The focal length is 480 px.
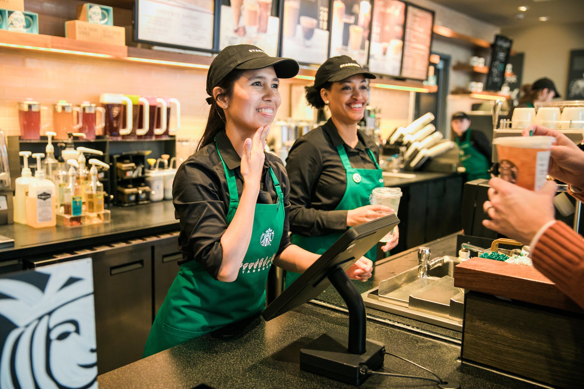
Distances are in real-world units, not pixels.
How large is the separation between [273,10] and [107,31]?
162 centimetres

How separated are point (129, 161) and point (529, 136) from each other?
2755mm

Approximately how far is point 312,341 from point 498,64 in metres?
7.98

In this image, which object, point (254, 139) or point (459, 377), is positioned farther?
point (254, 139)

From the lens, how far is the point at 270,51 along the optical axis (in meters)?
4.11

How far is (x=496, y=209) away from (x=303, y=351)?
582mm

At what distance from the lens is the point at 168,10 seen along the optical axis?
10.8ft

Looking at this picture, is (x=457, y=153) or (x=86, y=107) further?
(x=457, y=153)

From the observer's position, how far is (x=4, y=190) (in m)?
2.58

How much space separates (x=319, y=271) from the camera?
3.47 feet

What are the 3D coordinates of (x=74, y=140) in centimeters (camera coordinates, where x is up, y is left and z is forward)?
(33, 134, 295)

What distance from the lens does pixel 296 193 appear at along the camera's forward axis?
7.22 feet

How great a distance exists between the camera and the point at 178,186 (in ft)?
4.63

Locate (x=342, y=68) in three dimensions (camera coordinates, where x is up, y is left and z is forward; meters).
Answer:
(0.60, -0.24, 2.29)

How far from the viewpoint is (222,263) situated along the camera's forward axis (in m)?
1.33

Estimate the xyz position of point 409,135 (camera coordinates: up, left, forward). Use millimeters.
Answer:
(697, -1393, 5668)

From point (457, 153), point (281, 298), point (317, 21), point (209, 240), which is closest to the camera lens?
point (281, 298)

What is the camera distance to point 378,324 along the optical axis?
148cm

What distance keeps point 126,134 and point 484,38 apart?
748cm

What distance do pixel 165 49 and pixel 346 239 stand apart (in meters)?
2.89

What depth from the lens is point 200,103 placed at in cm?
404

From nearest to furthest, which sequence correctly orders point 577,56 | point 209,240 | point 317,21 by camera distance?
1. point 209,240
2. point 317,21
3. point 577,56

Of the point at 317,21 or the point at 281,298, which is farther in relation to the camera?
the point at 317,21
